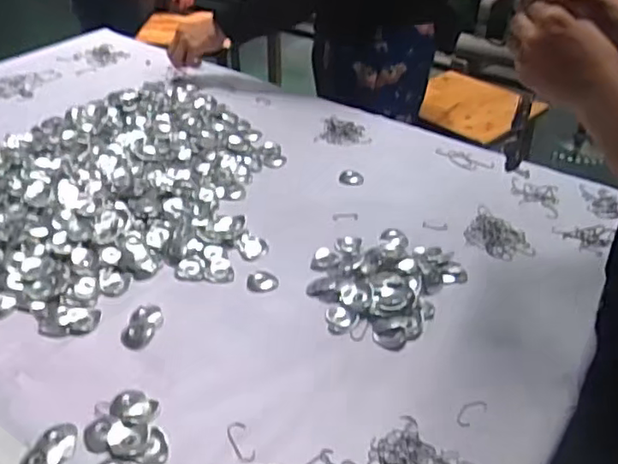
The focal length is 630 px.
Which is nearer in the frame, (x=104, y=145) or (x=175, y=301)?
(x=175, y=301)

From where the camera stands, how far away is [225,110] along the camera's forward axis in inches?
43.44

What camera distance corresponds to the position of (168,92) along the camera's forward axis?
3.751ft

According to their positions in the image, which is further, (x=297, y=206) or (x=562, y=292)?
(x=297, y=206)

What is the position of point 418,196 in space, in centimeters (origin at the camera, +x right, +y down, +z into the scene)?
(15.6, -5.1, 89.8)

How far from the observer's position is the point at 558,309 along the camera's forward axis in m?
0.703

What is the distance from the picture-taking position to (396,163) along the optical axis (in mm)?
968

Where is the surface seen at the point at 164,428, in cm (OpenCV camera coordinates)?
(-13.3, 18.1, 57.8)

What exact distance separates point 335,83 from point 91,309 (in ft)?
2.492

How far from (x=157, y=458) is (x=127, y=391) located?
0.082 meters

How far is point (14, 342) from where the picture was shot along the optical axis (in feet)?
2.169

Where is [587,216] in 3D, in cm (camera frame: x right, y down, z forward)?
(38.2, -2.2, 86.1)

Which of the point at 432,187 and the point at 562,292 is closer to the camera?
the point at 562,292

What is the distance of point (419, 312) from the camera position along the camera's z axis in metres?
0.690

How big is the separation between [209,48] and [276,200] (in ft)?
1.376

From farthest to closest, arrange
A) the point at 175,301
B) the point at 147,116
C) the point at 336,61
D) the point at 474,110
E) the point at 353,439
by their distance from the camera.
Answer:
the point at 474,110 → the point at 336,61 → the point at 147,116 → the point at 175,301 → the point at 353,439

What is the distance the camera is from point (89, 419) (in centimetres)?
58.2

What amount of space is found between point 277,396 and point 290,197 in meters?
0.357

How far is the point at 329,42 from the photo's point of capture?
126.0cm

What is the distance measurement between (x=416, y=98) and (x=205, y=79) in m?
0.421

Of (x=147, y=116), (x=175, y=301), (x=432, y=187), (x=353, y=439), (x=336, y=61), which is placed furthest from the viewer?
(x=336, y=61)

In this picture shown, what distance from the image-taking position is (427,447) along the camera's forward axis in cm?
56.8

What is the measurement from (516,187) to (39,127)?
0.746m
